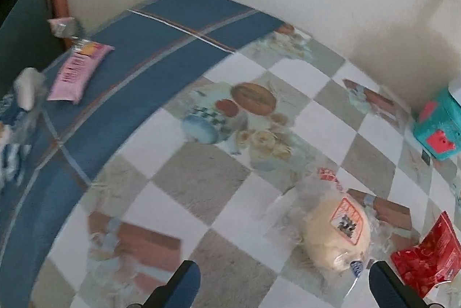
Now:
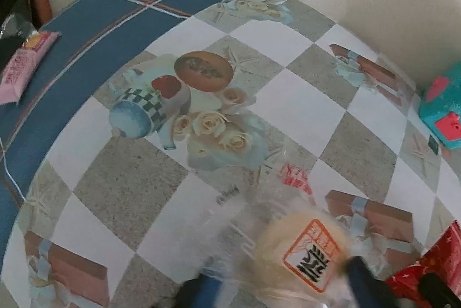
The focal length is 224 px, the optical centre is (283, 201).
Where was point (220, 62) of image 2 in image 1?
[265, 93]
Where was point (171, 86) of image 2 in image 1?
[231, 108]
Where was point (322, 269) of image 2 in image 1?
[353, 229]
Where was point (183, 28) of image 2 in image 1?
[231, 61]
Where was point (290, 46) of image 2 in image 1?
[314, 81]
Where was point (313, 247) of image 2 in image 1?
[345, 215]
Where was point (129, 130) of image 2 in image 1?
[201, 137]
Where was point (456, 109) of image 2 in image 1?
[442, 127]
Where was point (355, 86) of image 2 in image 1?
[363, 113]
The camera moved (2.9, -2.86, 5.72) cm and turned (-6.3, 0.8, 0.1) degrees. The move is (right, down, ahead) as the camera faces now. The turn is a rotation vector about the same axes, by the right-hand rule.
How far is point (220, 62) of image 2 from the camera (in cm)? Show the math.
In image 1: (265, 93)
Lens distortion: too large to triangulate
Estimated depth ≈ 15.3 cm
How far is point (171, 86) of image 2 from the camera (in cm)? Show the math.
In image 1: (231, 108)
Lens distortion: too large to triangulate
Estimated depth ≈ 13.6 cm
